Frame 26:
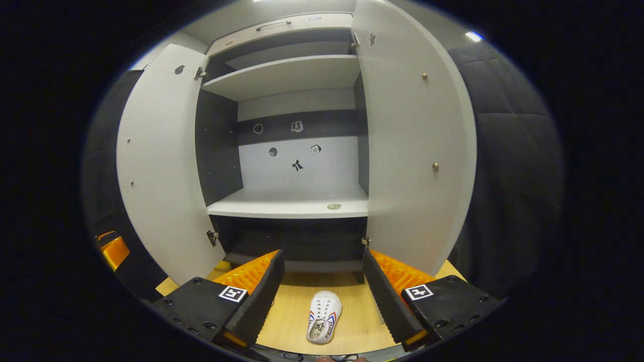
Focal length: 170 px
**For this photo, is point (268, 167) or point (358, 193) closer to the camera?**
Point (358, 193), by the look of it.

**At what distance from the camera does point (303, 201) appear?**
17.6 inches from the camera.

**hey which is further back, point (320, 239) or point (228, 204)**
Point (320, 239) sits farther back.

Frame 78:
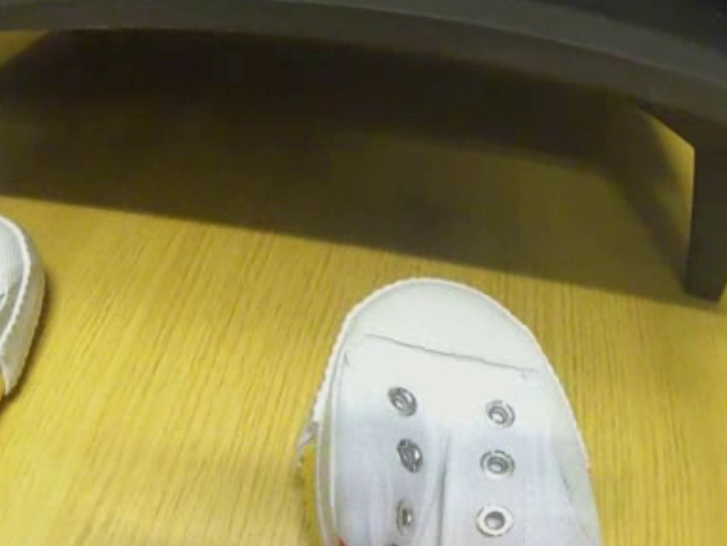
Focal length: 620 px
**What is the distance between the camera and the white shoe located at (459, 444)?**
About 6.0 inches.

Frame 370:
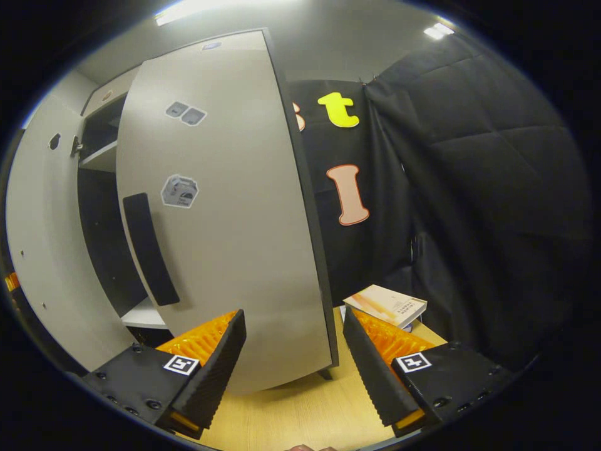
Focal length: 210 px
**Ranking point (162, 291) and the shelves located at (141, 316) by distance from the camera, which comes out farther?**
The shelves located at (141, 316) is further.

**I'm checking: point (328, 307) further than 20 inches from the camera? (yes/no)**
no

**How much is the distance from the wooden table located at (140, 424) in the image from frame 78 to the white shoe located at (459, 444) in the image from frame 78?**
Roughly 4.3 inches.

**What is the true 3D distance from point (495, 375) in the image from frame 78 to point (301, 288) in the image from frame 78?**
~3.8 inches

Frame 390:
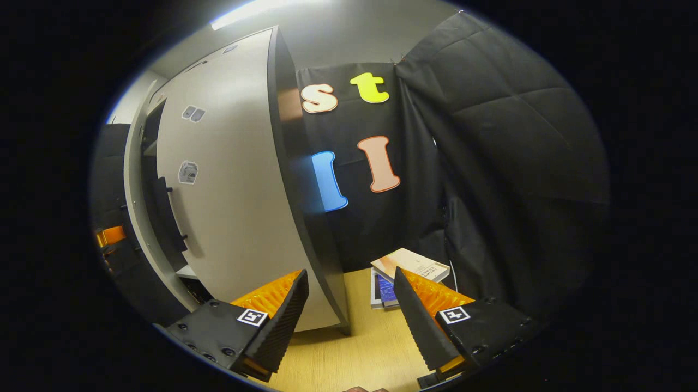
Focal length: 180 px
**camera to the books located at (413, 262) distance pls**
I'd say 23.3 inches.

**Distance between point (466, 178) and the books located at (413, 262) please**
~19.2 inches

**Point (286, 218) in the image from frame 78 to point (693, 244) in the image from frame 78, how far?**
7.4 inches

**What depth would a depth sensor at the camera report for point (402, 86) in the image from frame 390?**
Roughly 32.4 inches.

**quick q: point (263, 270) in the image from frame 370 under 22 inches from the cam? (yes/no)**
yes

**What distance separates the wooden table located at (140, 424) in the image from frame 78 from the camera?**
Somewhere near 7.4 inches.

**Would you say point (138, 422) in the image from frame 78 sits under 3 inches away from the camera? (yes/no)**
no

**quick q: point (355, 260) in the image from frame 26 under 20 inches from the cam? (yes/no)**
yes

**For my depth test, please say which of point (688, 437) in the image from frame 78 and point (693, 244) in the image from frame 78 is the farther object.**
The more distant is point (693, 244) in the image from frame 78.

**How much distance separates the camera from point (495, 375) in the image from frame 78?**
I'd estimate 6.6 inches.

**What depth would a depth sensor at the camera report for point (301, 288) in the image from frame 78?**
Point (301, 288) in the image from frame 78 sits about 9.3 inches away.

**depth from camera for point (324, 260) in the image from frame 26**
Its depth is about 16.6 inches.

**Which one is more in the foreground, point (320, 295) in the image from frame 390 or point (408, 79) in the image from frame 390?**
Point (320, 295) in the image from frame 390.

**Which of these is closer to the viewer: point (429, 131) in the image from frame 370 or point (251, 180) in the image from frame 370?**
Point (251, 180) in the image from frame 370 is closest.

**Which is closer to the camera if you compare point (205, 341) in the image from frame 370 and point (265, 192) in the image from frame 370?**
Point (205, 341) in the image from frame 370 sits closer.

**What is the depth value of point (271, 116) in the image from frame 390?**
8.9 inches from the camera.

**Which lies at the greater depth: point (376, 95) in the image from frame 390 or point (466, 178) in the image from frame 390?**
Point (376, 95) in the image from frame 390.

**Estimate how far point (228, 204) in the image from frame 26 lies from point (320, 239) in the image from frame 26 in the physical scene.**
approx 13.3 inches

